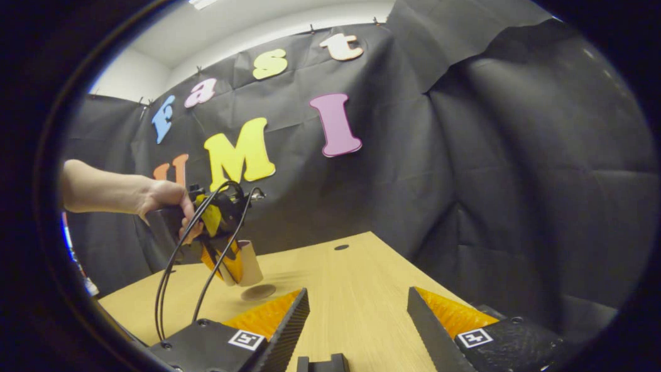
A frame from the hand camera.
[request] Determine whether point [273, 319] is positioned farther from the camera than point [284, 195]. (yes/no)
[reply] No
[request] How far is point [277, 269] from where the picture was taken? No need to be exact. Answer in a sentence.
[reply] It's 0.57 m away.
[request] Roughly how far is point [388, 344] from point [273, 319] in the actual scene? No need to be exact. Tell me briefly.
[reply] roughly 0.18 m
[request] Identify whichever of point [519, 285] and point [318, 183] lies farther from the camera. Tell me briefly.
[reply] Point [318, 183], by depth.
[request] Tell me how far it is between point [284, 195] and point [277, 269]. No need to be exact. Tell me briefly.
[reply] About 0.35 m.
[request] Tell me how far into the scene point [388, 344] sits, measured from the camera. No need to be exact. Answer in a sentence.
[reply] It's about 0.16 m away.
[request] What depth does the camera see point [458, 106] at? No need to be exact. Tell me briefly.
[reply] Somewhere near 0.53 m.
